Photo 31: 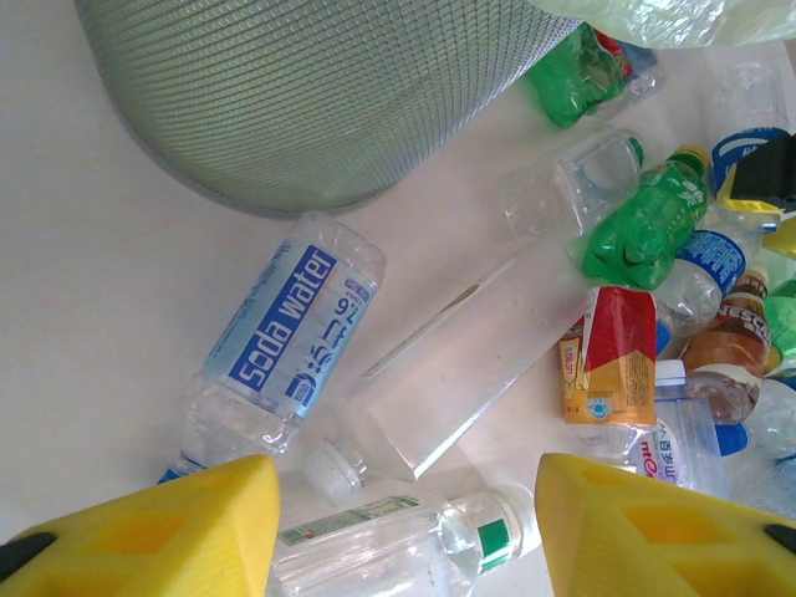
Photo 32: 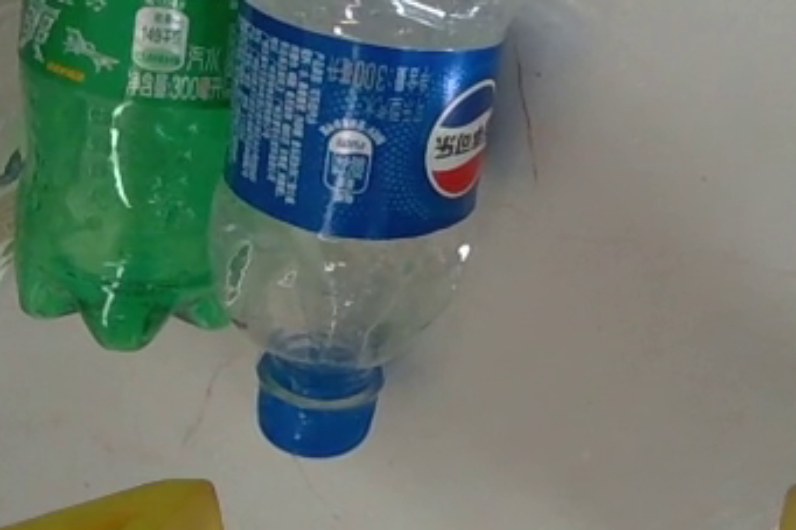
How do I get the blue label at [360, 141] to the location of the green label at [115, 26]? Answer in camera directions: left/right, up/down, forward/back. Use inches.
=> left by 2.1 in, up by 1.0 in, forward by 0.6 in
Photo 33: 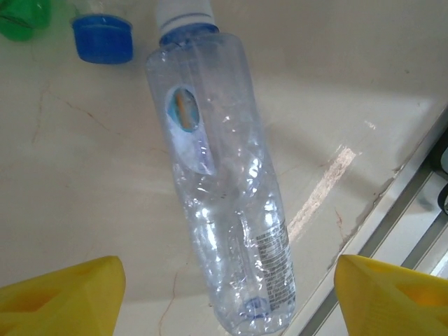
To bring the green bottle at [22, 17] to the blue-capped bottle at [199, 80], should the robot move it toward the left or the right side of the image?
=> right
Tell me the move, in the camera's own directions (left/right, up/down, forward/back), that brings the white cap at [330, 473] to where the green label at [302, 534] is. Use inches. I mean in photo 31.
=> left by 0.5 in, down by 1.0 in, back by 0.4 in
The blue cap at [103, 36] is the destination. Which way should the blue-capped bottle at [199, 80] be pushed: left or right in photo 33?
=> left
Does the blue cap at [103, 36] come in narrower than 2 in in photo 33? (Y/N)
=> Y
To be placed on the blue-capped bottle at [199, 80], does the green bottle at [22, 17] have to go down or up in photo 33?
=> down
